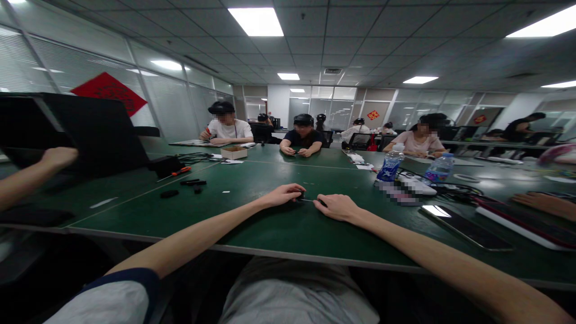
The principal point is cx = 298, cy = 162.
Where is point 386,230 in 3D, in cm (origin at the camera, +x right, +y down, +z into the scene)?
(18.4, 18.9, 29.3)

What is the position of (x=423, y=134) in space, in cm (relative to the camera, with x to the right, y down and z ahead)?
(115.8, -34.6, 129.6)

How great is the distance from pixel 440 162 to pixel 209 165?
108.3cm

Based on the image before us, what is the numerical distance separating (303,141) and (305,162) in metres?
0.522

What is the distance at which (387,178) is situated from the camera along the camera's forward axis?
23.97 inches

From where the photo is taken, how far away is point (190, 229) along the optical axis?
253 mm

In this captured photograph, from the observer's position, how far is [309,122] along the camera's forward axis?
125.0cm

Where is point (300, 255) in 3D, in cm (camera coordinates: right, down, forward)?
(0.4, 24.0, 27.0)

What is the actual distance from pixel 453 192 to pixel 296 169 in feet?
2.218

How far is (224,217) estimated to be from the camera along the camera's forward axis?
11.52 inches

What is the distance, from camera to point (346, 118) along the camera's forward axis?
17.411 feet

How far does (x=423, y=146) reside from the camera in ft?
4.690

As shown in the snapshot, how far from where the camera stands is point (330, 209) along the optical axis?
361 mm

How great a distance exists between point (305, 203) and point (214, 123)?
1.572 m

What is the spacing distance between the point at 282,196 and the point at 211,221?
0.549ft

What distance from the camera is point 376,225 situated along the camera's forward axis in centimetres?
30.4

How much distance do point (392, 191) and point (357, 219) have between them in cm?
34.0

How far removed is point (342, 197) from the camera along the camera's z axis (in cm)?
38.2
